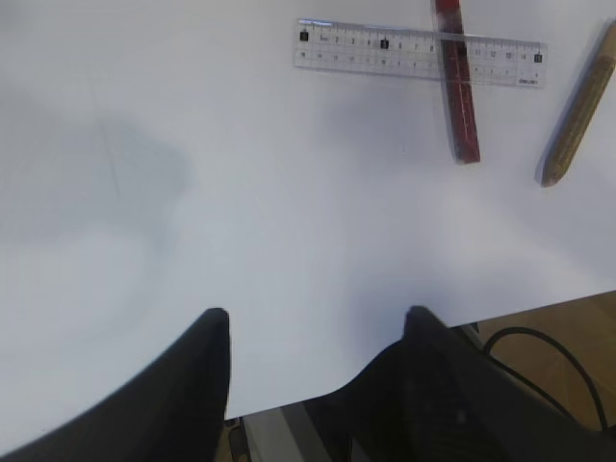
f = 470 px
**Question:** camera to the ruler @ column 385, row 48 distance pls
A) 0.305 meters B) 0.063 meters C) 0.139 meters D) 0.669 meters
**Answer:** A)

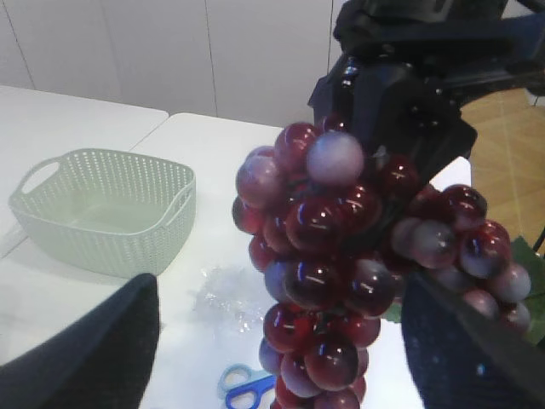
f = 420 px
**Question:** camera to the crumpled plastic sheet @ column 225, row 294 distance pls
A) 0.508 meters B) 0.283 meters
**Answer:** A)

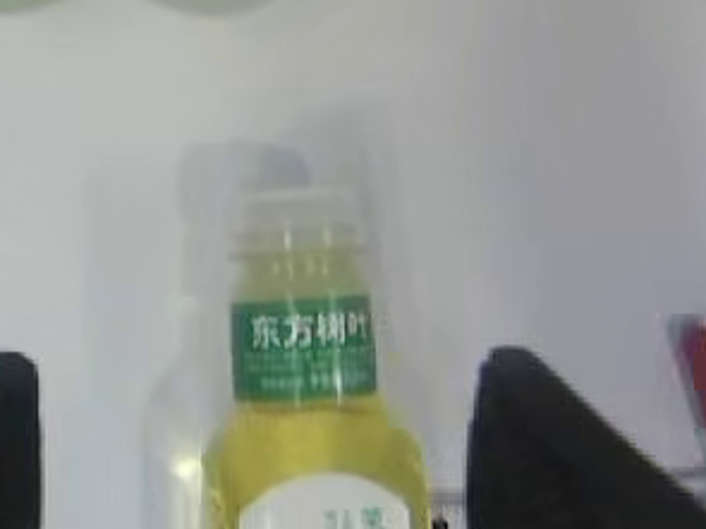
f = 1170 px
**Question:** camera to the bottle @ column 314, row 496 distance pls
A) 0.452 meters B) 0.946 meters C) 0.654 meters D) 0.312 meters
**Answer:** D)

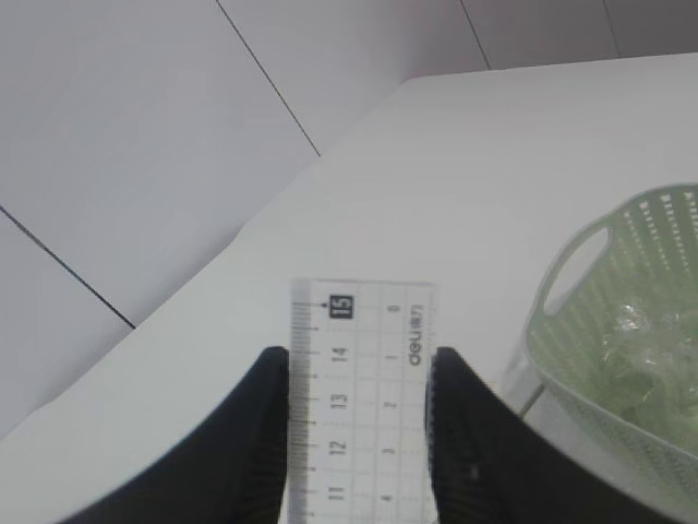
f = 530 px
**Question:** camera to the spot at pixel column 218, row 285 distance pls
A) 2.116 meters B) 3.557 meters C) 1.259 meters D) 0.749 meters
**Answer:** D)

